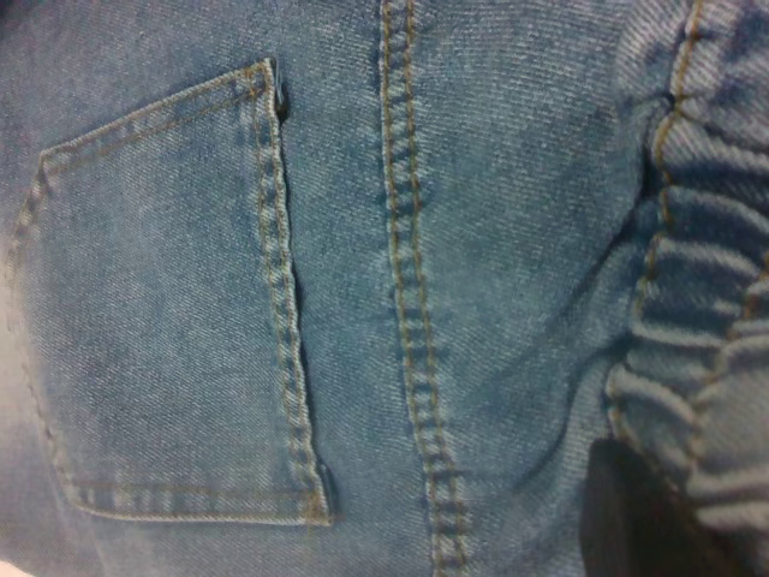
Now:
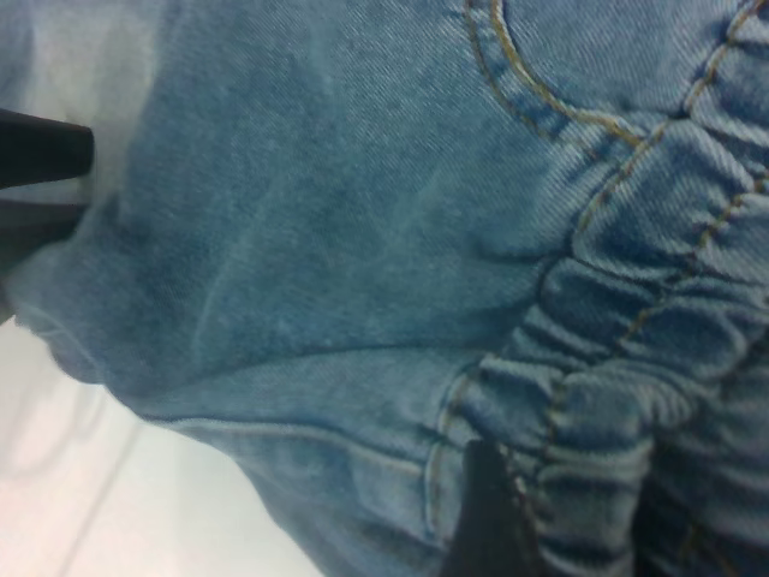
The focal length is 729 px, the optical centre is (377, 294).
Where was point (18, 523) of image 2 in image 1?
out of view
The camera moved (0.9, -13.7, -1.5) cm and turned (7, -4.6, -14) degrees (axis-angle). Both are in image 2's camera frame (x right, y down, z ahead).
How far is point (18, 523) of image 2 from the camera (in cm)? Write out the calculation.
Same point in image 1: out of view, so can't triangulate
Estimated depth ≈ 32.9 cm
